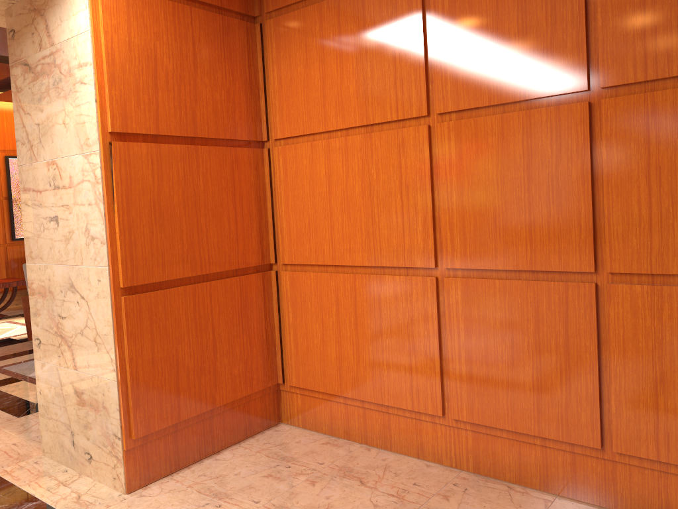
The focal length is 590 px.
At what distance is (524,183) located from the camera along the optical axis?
2.76m

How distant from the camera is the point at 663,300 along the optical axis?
95.9 inches

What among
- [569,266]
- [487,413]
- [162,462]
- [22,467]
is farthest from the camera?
[22,467]

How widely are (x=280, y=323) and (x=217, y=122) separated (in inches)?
53.8

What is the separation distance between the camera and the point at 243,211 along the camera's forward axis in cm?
368

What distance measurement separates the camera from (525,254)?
2.79 meters

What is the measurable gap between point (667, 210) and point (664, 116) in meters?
0.38

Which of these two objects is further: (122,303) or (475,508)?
(122,303)

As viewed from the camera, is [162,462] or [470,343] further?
[162,462]

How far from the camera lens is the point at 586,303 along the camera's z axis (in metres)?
2.63

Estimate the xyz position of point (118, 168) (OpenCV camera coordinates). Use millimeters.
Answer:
(-1135, -323, 3015)

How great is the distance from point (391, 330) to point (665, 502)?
1.48 meters

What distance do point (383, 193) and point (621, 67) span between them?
132cm

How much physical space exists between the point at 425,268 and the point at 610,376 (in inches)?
40.3

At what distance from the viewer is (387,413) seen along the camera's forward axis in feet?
11.1

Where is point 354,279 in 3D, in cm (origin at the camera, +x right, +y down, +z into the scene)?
(9, 28, 344)

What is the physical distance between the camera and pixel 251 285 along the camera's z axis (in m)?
3.72

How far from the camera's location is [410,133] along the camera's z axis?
10.3 ft

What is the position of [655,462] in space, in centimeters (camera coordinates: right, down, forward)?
(136, 99, 252)

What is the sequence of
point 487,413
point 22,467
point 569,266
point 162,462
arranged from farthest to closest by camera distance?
point 22,467 > point 162,462 > point 487,413 > point 569,266

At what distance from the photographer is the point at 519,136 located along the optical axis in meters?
2.76

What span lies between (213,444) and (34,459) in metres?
1.12
